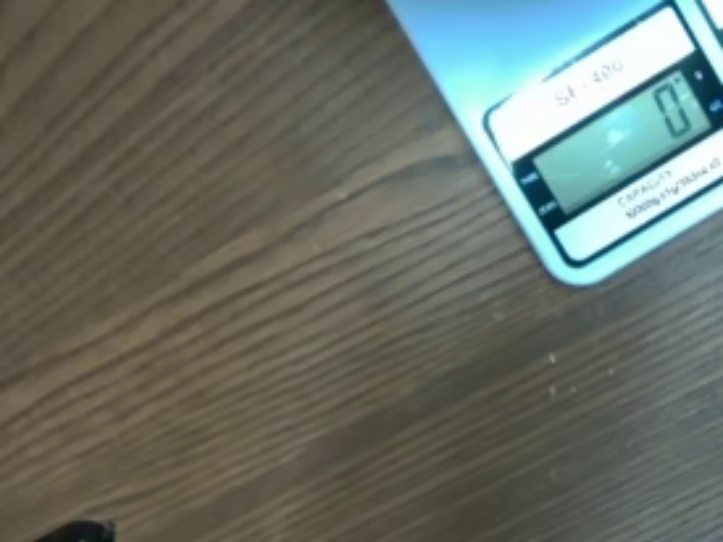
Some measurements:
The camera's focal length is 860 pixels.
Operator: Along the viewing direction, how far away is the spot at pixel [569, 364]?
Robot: 27 centimetres
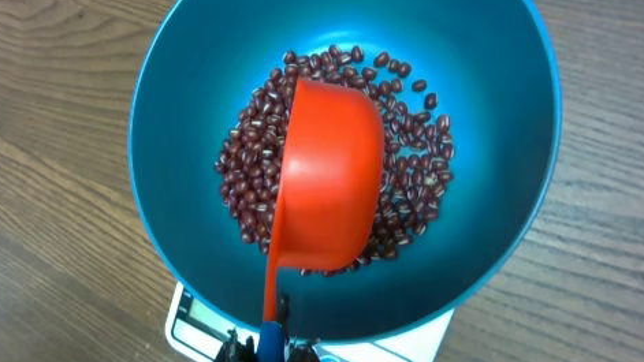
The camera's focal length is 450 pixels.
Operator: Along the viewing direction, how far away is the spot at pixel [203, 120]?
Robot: 23 centimetres
